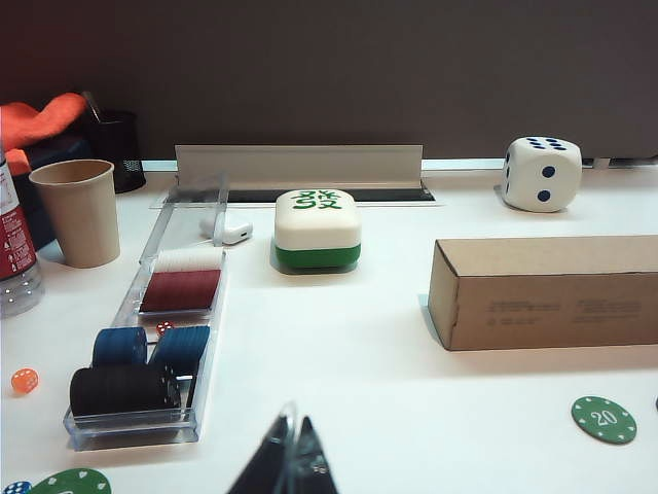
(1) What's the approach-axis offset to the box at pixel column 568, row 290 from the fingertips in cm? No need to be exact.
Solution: Along the gripper's pointing direction, the box at pixel column 568, row 290 lies ahead of the fingertips by 23 cm.
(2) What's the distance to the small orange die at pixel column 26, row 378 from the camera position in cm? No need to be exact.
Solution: The small orange die at pixel column 26, row 378 lies at roughly 32 cm from the camera.
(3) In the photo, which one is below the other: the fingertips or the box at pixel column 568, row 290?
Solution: The fingertips appear below the box at pixel column 568, row 290 in the photo.
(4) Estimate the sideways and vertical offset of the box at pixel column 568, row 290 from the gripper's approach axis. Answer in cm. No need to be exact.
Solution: In the end effector's frame, pointing the fingers straight at the box at pixel column 568, row 290 calls for a shift of 18 cm to the right and 12 cm down.
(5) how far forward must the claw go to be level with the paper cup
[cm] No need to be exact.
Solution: In the pointing direction, the distance still to close between the jaws and the paper cup is 34 cm.
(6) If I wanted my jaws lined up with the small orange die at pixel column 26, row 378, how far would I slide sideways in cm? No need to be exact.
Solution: To line the gripper up with the small orange die at pixel column 26, row 378, it needs to move 21 cm to the left.
